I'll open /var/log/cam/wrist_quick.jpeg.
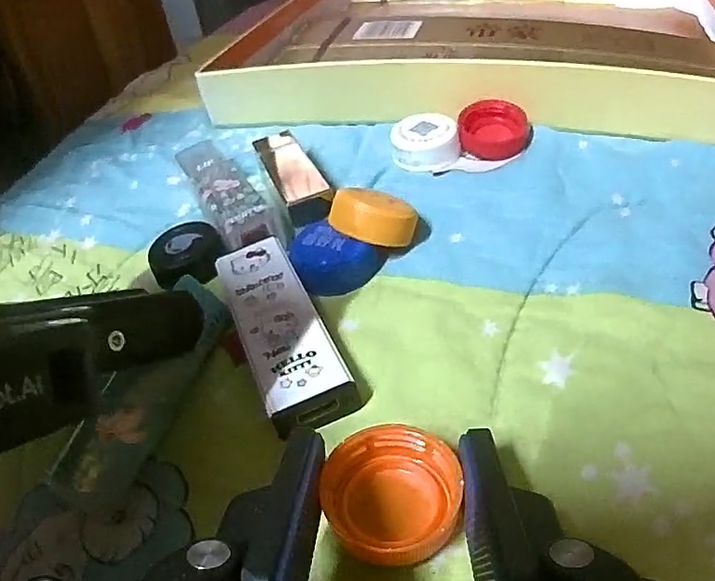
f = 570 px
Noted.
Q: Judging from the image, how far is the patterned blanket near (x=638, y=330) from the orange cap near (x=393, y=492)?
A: 3.6 in
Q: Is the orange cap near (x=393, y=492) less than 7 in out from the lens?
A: yep
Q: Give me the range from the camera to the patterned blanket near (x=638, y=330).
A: 6.1 in
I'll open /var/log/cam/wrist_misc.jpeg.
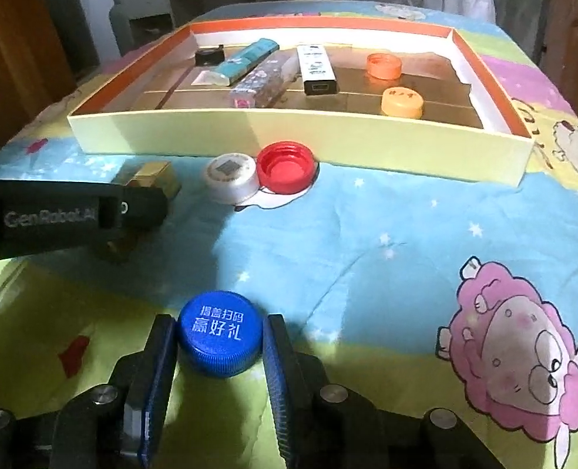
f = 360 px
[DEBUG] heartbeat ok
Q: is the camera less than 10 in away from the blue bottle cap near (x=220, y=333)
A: yep
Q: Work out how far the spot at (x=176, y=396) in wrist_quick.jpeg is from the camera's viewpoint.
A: 6.3 in
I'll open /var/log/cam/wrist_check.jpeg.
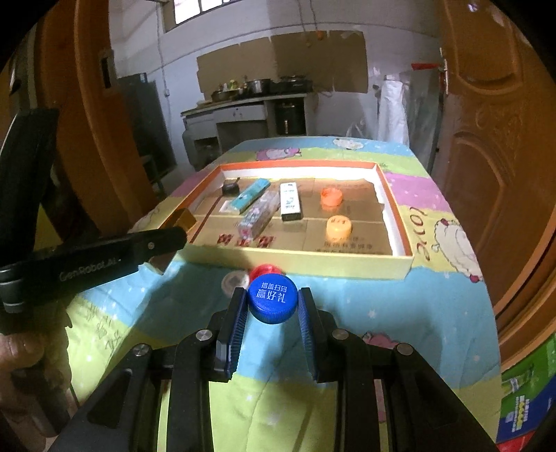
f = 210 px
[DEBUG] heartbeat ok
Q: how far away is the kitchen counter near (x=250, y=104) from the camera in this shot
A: 59.3 in
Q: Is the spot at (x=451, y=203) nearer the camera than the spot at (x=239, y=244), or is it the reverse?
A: the spot at (x=239, y=244)
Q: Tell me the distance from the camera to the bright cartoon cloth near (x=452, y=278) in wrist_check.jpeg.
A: 6.7 in
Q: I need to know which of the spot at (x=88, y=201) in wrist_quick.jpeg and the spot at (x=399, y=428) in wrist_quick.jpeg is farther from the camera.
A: the spot at (x=88, y=201) in wrist_quick.jpeg
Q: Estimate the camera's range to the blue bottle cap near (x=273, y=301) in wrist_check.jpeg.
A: 4.5 in
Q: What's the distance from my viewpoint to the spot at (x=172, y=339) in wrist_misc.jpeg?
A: 4.2 in
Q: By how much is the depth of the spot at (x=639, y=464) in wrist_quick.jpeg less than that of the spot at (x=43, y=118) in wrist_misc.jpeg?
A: 6.5 in
